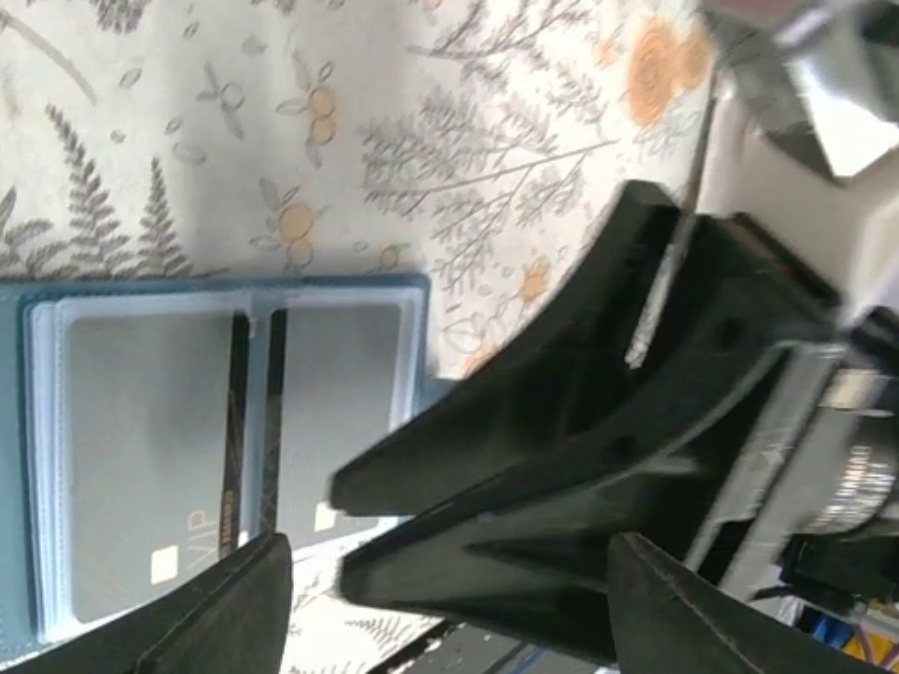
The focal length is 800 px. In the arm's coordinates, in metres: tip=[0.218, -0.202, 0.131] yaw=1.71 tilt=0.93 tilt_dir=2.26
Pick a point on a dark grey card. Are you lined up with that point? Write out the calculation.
Dark grey card: pixel (146, 385)
Going straight down, the gripper lands at: (142, 386)
Offset right in the image ≈ 0.002 m
Offset up in the image ≈ 0.000 m
Image right, in the arm's axes = (cos(yaw), sin(yaw)) = (cos(1.71), sin(1.71)) = (-0.139, 0.990)
Image up, in the arm's axes = (-sin(yaw), cos(yaw)) = (-0.990, -0.139)
Move = offset right * image right + offset up * image up = 0.002 * (-0.139, 0.990) + 0.000 * (-0.990, -0.139) = (0.000, 0.002) m
Goal = tip + move = (0.218, -0.202) + (0.000, 0.002) = (0.218, -0.200) m
Distance to move = sqrt(0.000^2 + 0.002^2) = 0.002 m
Lined up (within 0.02 m)? 0.002 < 0.02, so yes
